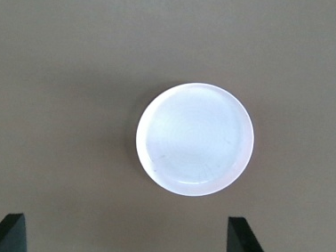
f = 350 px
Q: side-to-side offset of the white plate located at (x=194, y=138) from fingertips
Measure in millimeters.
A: 83 millimeters to the right.
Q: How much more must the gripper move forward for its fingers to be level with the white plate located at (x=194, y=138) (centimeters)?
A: 38.7 centimeters.
